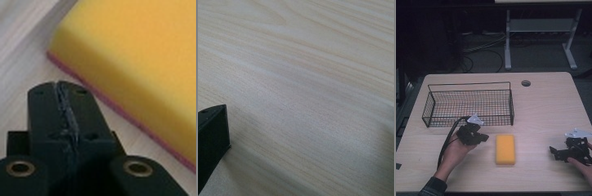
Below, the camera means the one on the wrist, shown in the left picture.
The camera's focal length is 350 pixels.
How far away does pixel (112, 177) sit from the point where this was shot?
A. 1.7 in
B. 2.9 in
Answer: B
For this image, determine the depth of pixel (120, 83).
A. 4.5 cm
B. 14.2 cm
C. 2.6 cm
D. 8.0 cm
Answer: B
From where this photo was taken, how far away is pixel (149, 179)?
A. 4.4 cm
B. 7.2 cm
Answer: B
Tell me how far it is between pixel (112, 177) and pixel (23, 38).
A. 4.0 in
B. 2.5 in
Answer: A
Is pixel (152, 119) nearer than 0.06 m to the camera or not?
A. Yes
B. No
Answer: B
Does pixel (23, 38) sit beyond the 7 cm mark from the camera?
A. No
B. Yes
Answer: B
